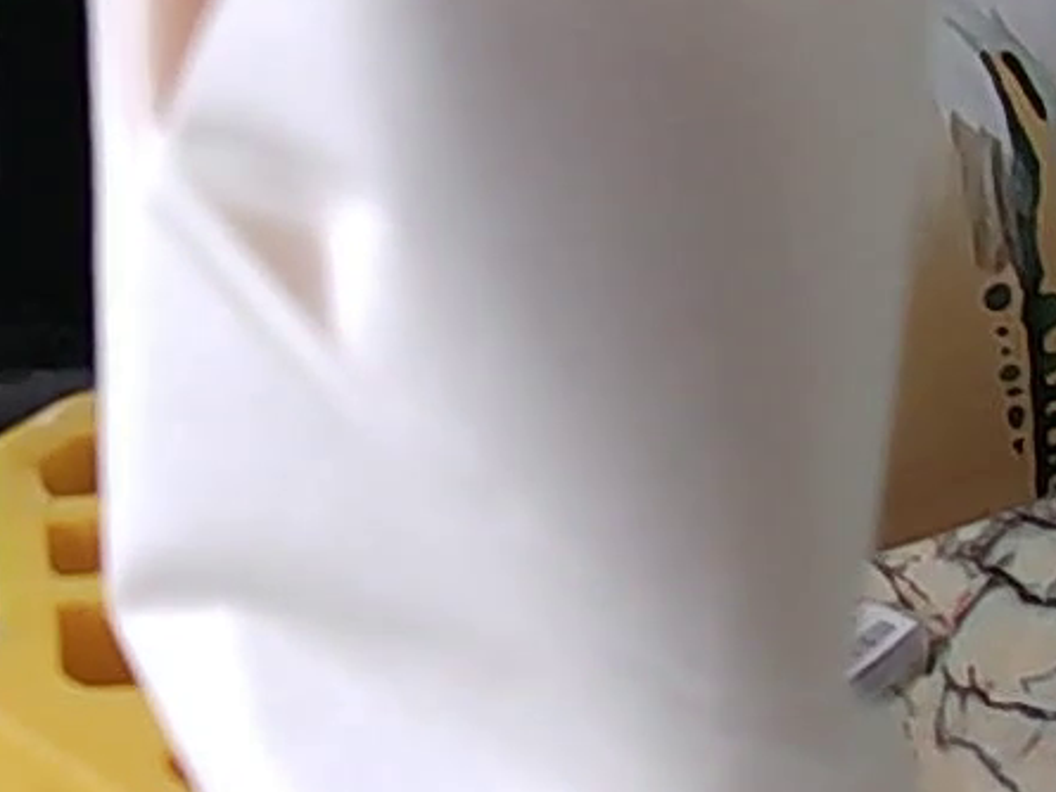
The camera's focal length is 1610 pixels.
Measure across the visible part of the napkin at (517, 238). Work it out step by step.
Real size ≈ 3.4 cm
Opposite edges: (101, 265), (913, 214)
Apparent size = √((913 - 101)² + (265 - 214)²) = 814 px
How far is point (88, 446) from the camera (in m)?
0.126
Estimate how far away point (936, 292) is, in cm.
70.6
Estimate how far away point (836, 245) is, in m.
0.062
